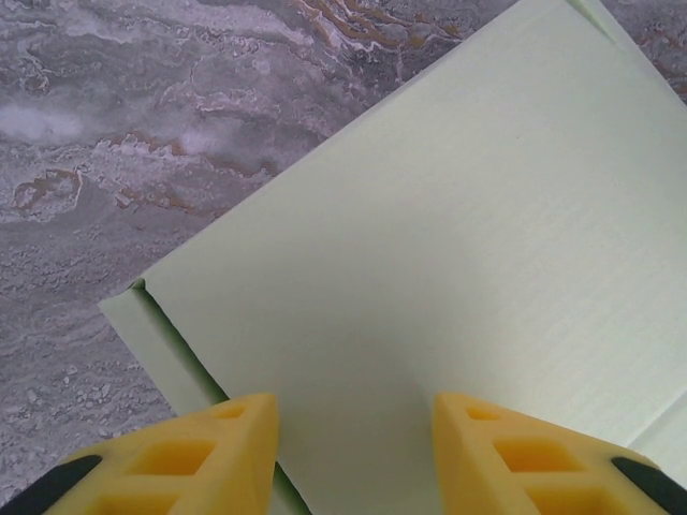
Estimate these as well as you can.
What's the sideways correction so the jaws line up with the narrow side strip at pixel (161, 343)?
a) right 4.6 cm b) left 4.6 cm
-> b) left 4.6 cm
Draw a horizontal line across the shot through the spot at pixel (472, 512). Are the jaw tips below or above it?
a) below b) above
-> b) above
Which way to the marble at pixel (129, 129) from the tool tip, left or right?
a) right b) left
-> b) left
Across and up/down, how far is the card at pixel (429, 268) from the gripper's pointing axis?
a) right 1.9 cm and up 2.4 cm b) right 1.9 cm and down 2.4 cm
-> a) right 1.9 cm and up 2.4 cm
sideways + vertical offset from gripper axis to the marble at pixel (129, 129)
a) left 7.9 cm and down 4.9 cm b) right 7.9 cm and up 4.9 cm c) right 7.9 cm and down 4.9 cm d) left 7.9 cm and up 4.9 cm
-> d) left 7.9 cm and up 4.9 cm
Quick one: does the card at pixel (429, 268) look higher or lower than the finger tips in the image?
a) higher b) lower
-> a) higher
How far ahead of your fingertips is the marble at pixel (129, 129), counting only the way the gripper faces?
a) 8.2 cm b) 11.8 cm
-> a) 8.2 cm
